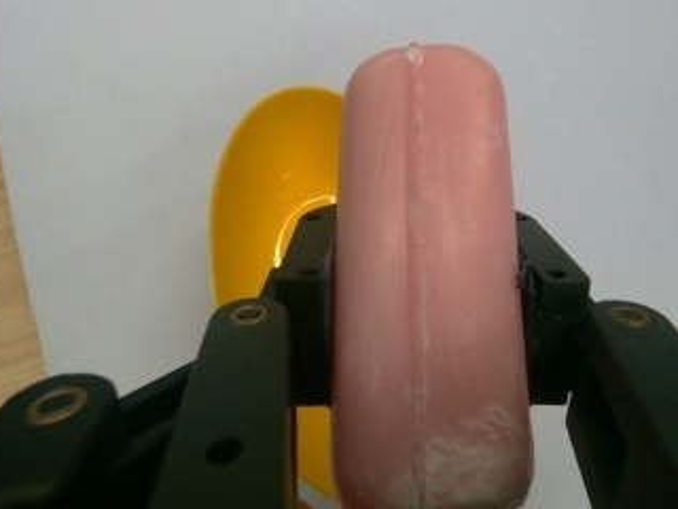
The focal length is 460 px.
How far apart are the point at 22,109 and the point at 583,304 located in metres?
0.24

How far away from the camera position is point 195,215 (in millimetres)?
198

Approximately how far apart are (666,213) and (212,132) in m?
0.21

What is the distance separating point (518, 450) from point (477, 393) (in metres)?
0.01

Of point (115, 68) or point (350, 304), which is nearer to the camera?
point (350, 304)

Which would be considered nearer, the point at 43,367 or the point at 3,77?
the point at 43,367

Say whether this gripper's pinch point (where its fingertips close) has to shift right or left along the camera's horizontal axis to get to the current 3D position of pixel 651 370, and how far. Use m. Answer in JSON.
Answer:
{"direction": "right", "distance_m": 0.027}

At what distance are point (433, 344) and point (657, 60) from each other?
0.782ft

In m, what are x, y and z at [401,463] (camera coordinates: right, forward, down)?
(0.010, 0.071, 0.033)

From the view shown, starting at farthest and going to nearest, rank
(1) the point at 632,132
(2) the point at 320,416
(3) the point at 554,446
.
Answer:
(1) the point at 632,132
(3) the point at 554,446
(2) the point at 320,416

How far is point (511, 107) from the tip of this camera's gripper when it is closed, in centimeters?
14.1

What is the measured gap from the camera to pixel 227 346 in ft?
0.23

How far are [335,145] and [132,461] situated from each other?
0.395ft

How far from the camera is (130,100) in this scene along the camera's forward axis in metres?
0.21

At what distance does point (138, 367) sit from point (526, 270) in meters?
0.15

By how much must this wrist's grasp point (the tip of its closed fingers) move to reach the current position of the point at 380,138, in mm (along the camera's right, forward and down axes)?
(-7, -21, -17)

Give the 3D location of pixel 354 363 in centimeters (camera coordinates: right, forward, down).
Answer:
(0.3, 7.9, 1.9)

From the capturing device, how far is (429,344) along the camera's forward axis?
7.4 cm

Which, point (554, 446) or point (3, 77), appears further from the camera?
point (3, 77)

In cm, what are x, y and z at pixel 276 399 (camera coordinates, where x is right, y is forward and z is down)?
(-0.8, 6.0, 1.9)

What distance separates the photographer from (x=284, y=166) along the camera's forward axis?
0.16m

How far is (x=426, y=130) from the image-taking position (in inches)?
3.31

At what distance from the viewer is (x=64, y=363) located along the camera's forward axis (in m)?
0.18

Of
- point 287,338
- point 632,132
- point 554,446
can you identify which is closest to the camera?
point 287,338

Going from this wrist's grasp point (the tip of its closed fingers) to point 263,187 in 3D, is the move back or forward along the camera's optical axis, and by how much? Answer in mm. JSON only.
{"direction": "forward", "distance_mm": 49}

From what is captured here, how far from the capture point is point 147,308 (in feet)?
0.61

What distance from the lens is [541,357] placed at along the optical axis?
0.261ft
